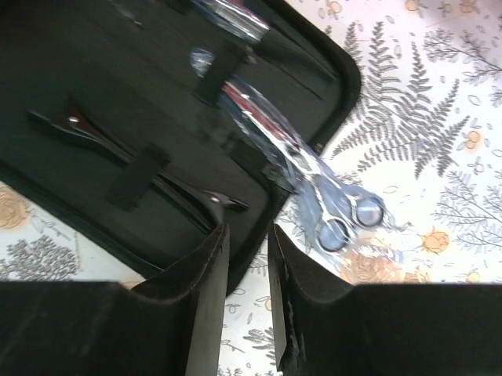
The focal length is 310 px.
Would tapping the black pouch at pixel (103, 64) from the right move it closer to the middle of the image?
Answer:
No.
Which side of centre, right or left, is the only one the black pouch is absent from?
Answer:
Right.
